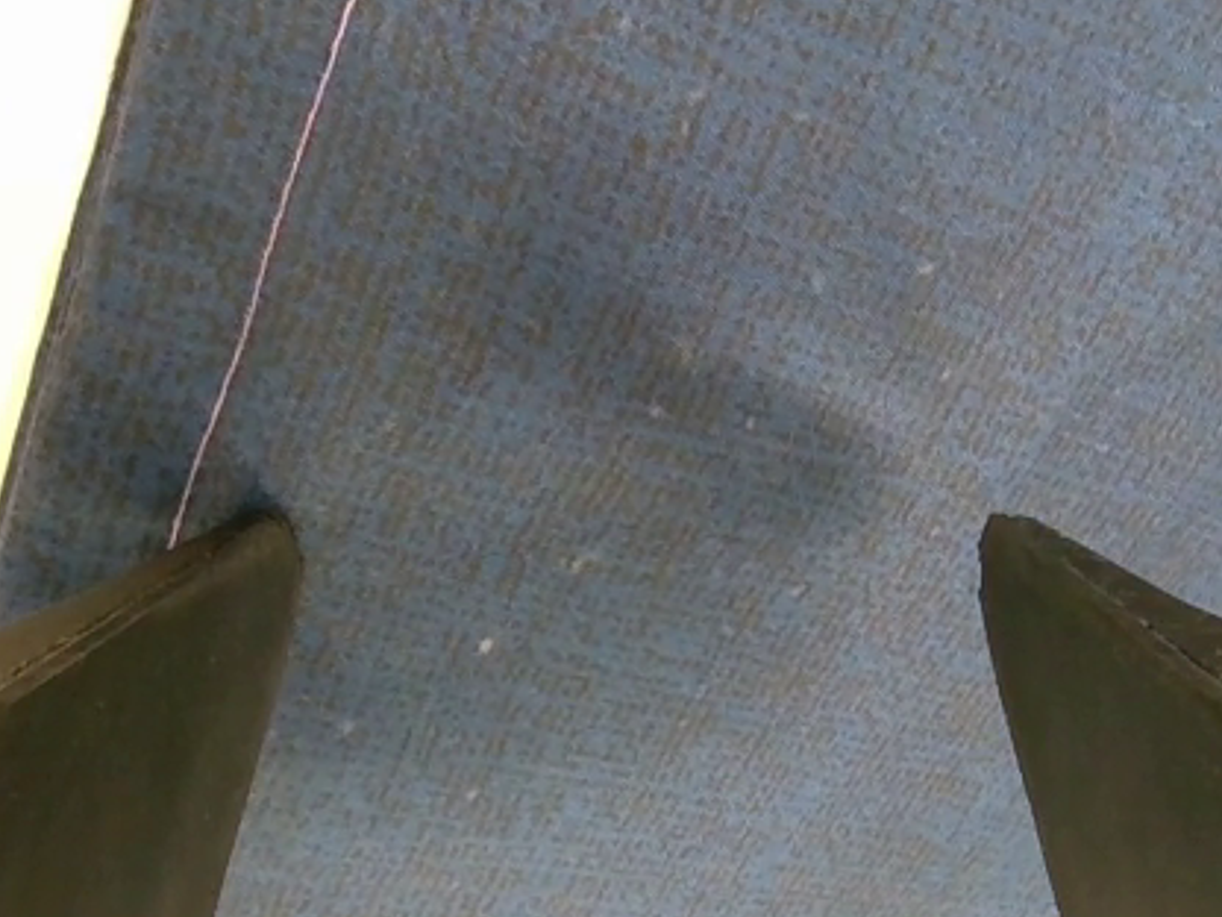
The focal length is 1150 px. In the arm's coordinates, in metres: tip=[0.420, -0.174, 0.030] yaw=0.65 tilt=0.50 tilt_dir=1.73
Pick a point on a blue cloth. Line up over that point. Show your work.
Blue cloth: at (906, 133)
Where the gripper would land: (616, 497)
Gap right in the picture ≈ 0.038 m
Gap up in the picture ≈ 0.049 m
Picture right, in the arm's axes = (cos(yaw), sin(yaw)) = (cos(0.65), sin(0.65)) = (0.796, 0.605)
Picture up, in the arm's axes = (-sin(yaw), cos(yaw)) = (-0.605, 0.796)
Move = gap right * picture right + gap up * picture up = 0.038 * (0.796, 0.605) + 0.049 * (-0.605, 0.796) = (0.001, 0.062) m
Target = tip + move = (0.420, -0.174) + (0.001, 0.062) = (0.421, -0.112) m
Distance to move = sqrt(0.001^2 + 0.062^2) = 0.062 m
Lined up before the move (within 0.02 m)? 0.062 >= 0.02, so no
